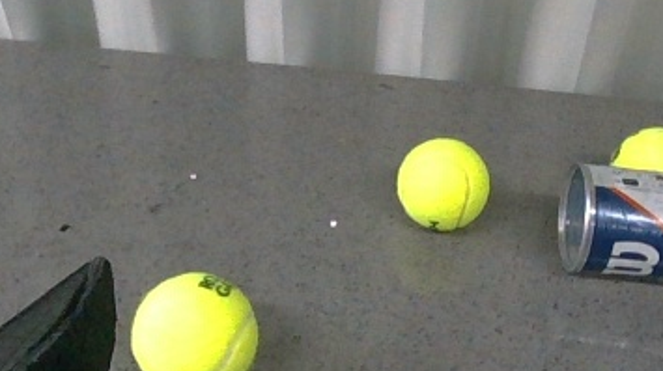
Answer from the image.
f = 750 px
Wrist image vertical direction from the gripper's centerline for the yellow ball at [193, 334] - Down.
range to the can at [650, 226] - 47 cm.
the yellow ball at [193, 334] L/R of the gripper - Left.
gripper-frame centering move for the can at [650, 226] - Right by 19 cm; down by 22 cm.
